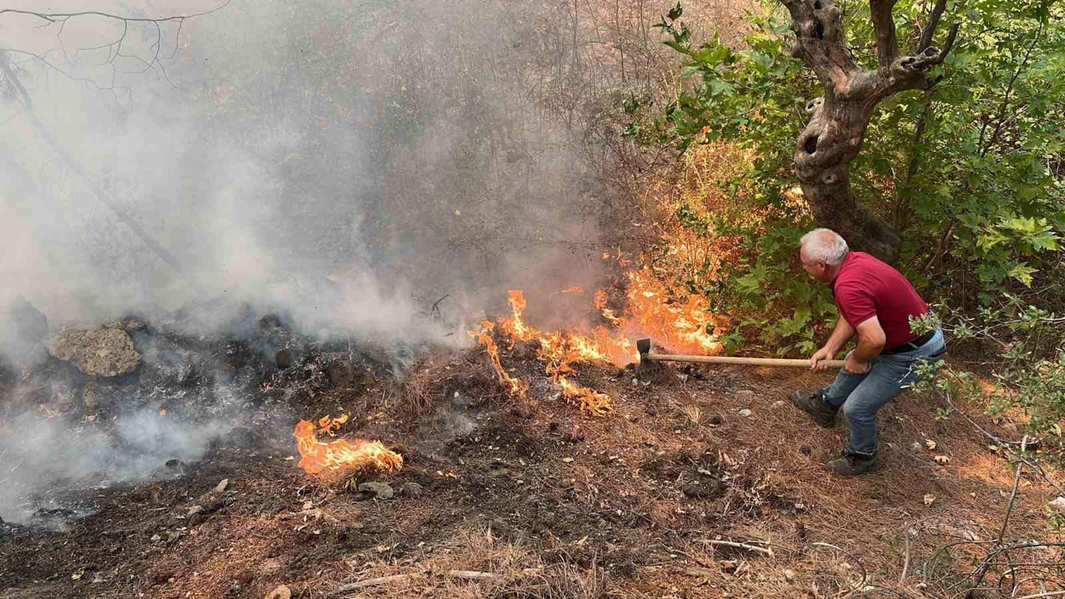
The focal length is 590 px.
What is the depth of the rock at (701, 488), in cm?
410.5
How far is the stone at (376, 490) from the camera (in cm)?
406.2
